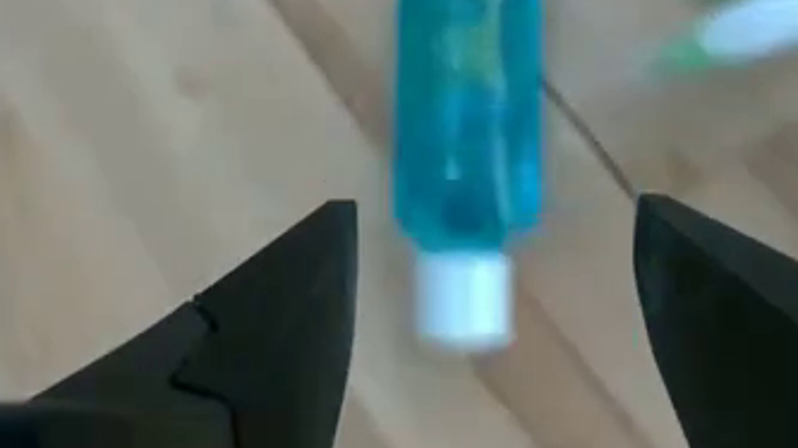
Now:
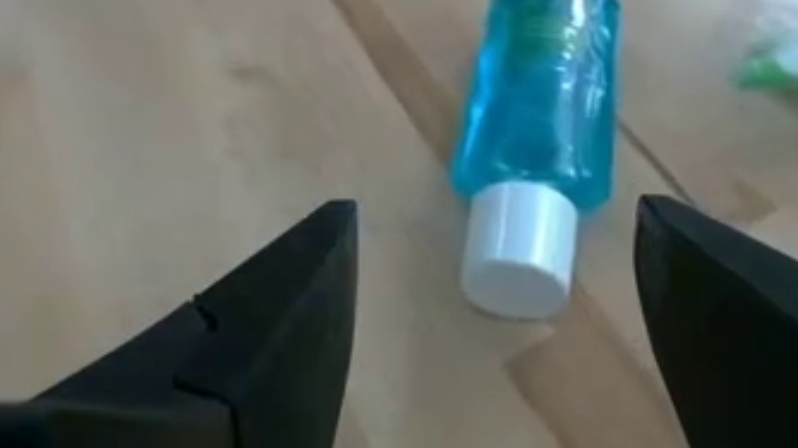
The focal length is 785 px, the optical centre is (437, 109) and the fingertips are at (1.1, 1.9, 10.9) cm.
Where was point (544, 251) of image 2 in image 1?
[480, 319]
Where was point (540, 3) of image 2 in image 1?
[445, 7]
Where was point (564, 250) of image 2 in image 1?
[499, 309]
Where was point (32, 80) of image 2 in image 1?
[23, 123]
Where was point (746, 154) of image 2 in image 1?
[682, 115]
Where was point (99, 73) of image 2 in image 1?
[69, 103]
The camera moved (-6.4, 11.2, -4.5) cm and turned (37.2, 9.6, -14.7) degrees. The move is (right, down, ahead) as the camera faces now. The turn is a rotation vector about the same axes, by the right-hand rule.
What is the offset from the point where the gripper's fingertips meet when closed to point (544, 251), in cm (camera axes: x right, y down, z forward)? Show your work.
Match in image 1: (480, 319)
Lens distortion: small
Without the rotation = (480, 319) rotated by (-37.2, -9.6, 14.7) degrees = (148, 1109)
Disparity in y = 1109 − 251 = 858 px
Pixels from centre = 1109 − 109 = 1000 px
Depth = (focal length × move down − pixels from centre × move ahead) / disparity = (785 × 11.2 − 1000 × (-4.5)) / 858 = (8792 − (-4500)) / 858 = 13292 / 858 = 15.5 cm
Right of the camera = (x − centre x) × depth / focal length = (544 − 437) × 15.5 / 785 = 2.1 cm
Down from the camera = (y − centre y) × depth / focal length = (251 − 109) × 15.5 / 785 = 2.8 cm
Offset = (right, down, depth) − fingertips = (2.1, 2.8, 15.5) − (1.1, 1.9, 10.9) = (1.0, 0.9, 4.6) cm
Between the fingers? no
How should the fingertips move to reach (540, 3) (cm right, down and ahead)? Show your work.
Match in image 1: (445, 7)
Lens distortion: small
Without the rotation = (445, 7) rotated by (-37.2, -9.6, 14.7) degrees = (256, 542)
Disparity in y = 542 − 3 = 539 px
Pixels from centre = 542 − 109 = 433 px
Depth = (focal length × move down − pixels from centre × move ahead) / disparity = (785 × 11.2 − 433 × (-4.5)) / 539 = (8792 − (-1948.5)) / 539 = 10740.5 / 539 = 19.9 cm
Right of the camera = (x − centre x) × depth / focal length = (540 − 437) × 19.9 / 785 = 2.6 cm
Down from the camera = (y − centre y) × depth / focal length = (3 − 109) × 19.9 / 785 = -2.7 cm
Offset = (right, down, depth) − fingertips = (2.6, -2.7, 19.9) − (1.1, 1.9, 10.9) = (1.5, -4.6, 9.0) cm
Between the fingers? no
